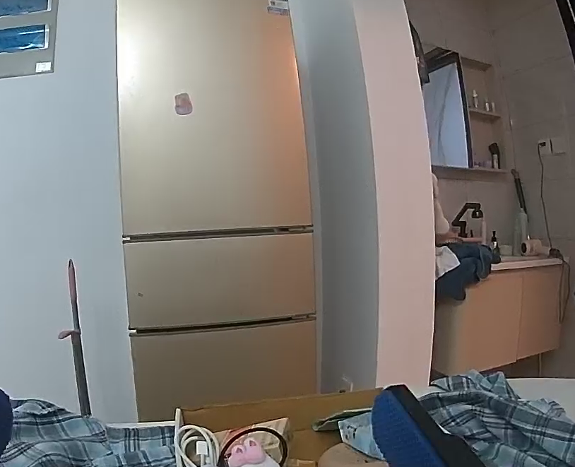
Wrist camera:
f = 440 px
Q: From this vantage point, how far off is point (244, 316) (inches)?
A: 46 in
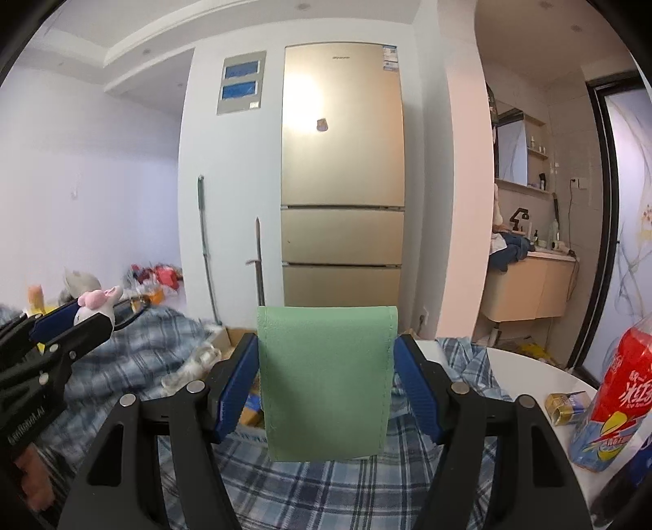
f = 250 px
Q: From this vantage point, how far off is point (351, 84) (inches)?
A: 34 in
